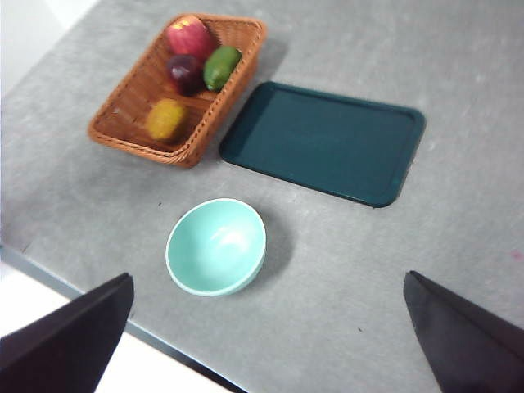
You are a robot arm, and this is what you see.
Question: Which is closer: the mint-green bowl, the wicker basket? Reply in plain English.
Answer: The mint-green bowl, it seems.

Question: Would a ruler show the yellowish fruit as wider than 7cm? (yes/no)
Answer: no

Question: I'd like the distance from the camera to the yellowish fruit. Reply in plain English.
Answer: Depth: 53.5cm.

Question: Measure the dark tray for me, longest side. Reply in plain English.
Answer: I'd put the dark tray at 27.1cm.

